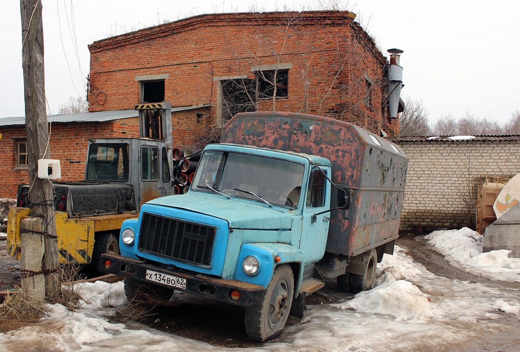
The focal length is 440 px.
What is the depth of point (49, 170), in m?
5.047
